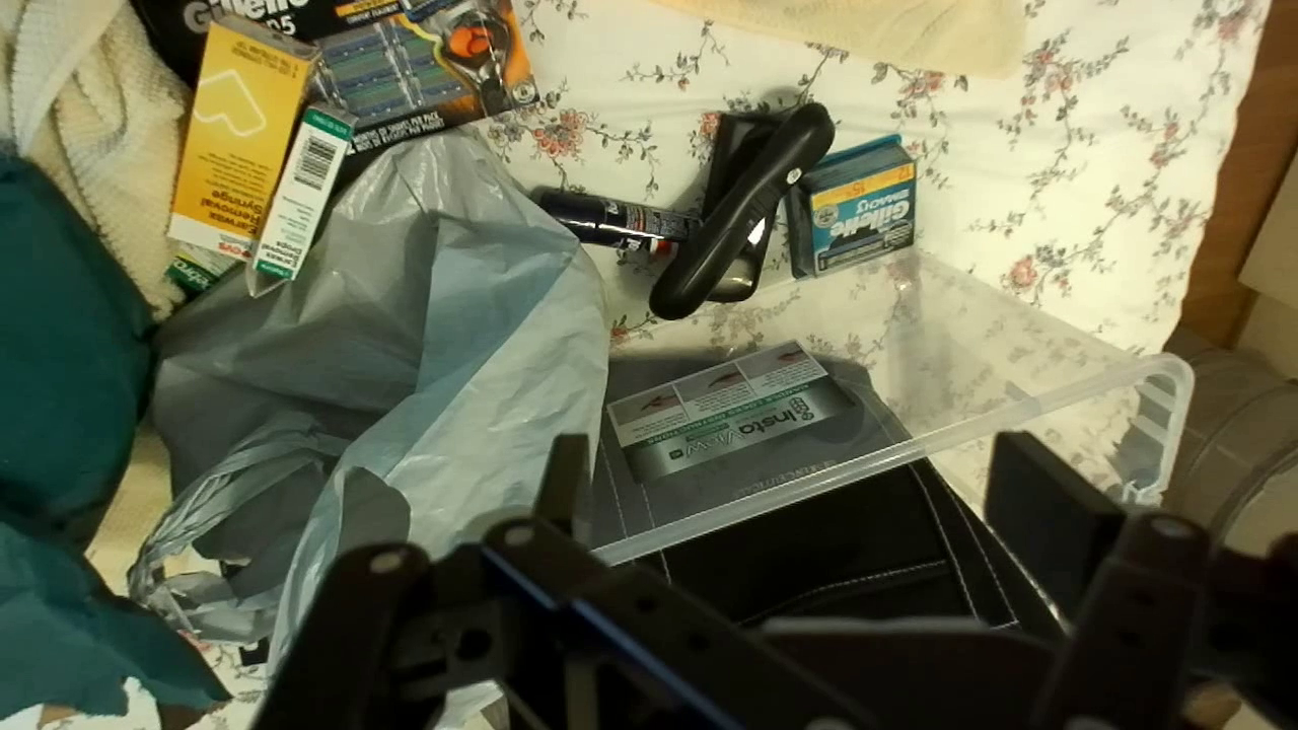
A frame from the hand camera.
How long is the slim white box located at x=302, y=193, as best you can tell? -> 124 mm or so.
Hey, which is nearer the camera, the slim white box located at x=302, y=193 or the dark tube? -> That would be the slim white box.
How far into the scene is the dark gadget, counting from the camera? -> Around 560 mm.
